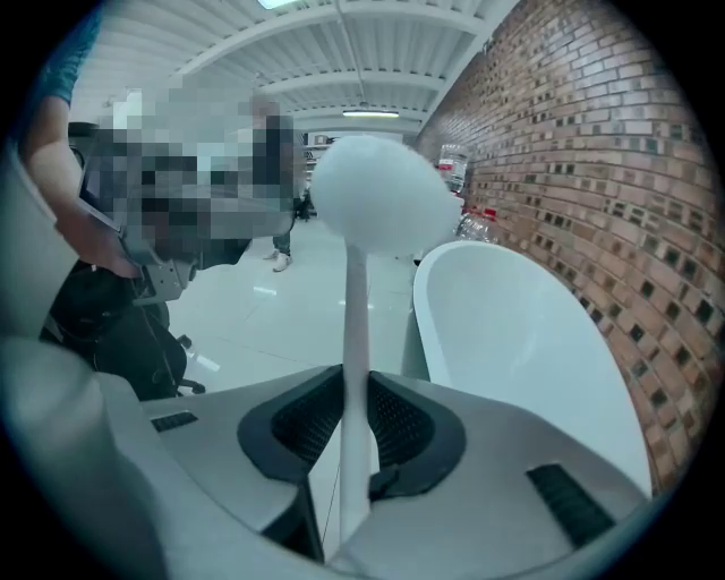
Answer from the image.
Prompt: Less than 4 m from the camera: is that where point x=263, y=242 is?
A) No B) Yes
Response: B

Prompt: Less than 0.72 m from the camera: is that where point x=204, y=303 is?
A) No B) Yes
Response: A

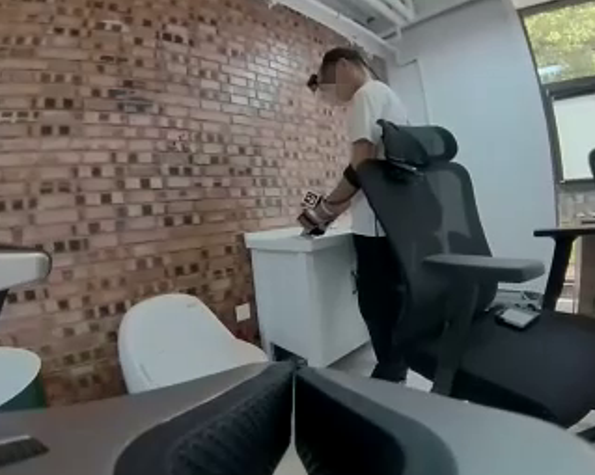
Prompt: Less than 2 m from the camera: is that where point x=116, y=19 is?
A) Yes B) No
Response: A

Prompt: Less than 3 m from the camera: is that where point x=502, y=75 is?
A) No B) Yes
Response: B

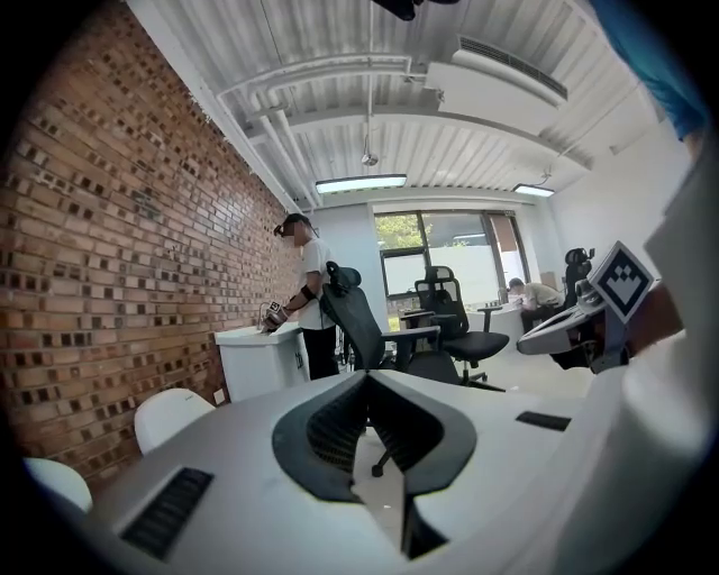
Prompt: Less than 0.7 m from the camera: is that where point x=342, y=277 is?
A) No B) Yes
Response: A

Prompt: Less than 2 m from the camera: is that where point x=485, y=288 is?
A) Yes B) No
Response: B

